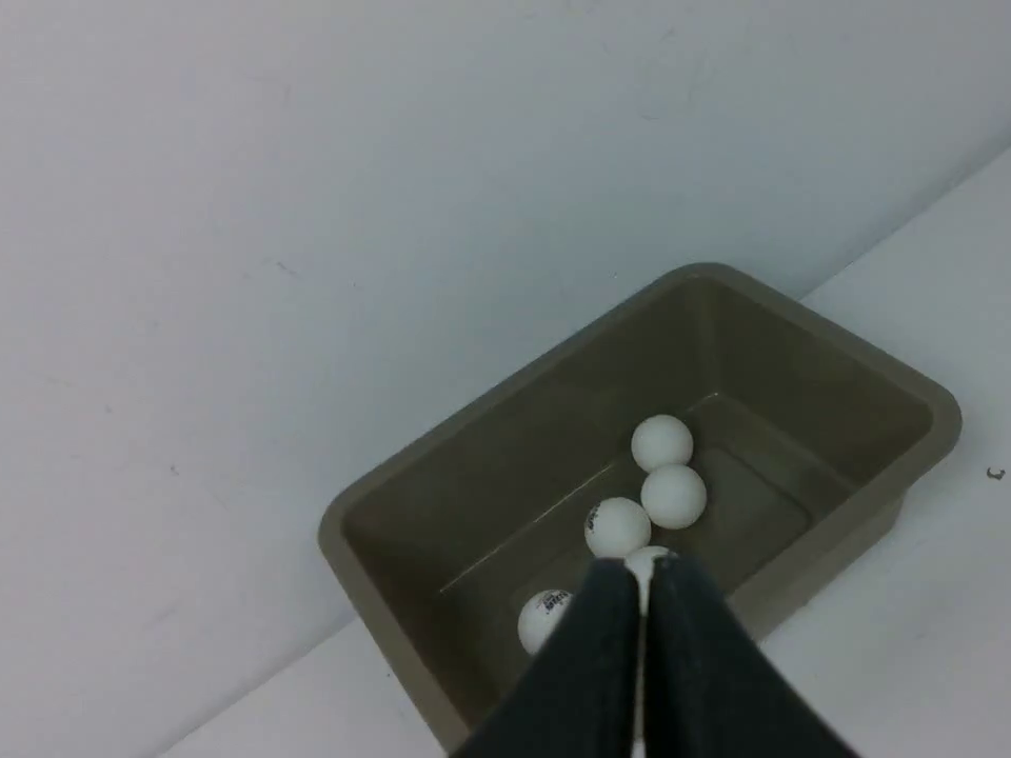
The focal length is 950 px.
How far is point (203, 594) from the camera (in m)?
0.52
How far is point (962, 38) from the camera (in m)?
0.69
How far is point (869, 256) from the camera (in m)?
0.70
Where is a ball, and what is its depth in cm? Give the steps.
Position in the image: (661, 440)
Endpoints: (632, 448), (690, 435)
Span in pixels = sqrt((690 - 632)^2 + (448 - 435)^2) = 59 px
Real span ≈ 3.7 cm
Distance from the camera = focal length * real span / span in pixels = 950 * 3.7 / 59 = 59.6 cm
